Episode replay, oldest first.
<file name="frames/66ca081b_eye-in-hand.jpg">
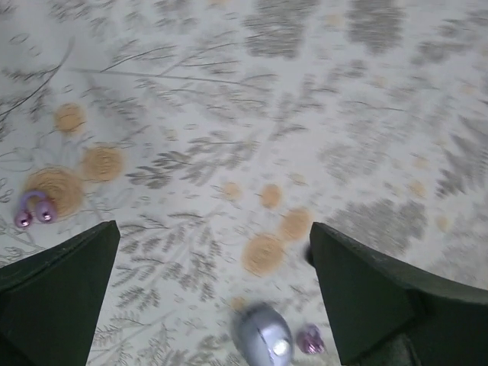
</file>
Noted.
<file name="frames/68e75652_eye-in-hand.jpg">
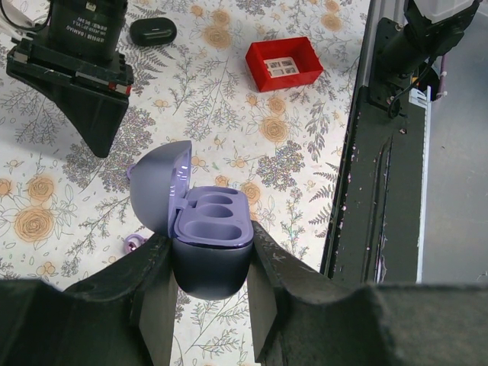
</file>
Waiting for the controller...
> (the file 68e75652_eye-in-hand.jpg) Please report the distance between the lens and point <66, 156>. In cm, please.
around 37.2 cm
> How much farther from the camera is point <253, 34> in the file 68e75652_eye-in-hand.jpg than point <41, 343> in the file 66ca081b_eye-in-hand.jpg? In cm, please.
44.6 cm
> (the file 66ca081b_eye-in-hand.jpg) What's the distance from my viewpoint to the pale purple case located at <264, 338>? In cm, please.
around 29.0 cm
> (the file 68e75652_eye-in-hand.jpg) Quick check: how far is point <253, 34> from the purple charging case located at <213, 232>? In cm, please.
around 48.8 cm
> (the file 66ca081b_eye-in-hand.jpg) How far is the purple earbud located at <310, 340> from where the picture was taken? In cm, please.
around 34.0 cm
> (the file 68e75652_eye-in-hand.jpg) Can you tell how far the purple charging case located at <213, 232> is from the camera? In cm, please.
around 11.0 cm
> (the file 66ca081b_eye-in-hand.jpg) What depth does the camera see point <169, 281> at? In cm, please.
around 27.6 cm
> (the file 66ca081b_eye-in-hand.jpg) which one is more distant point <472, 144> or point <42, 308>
point <472, 144>
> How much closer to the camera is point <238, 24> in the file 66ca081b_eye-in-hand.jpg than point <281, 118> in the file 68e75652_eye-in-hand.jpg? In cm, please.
23.0 cm
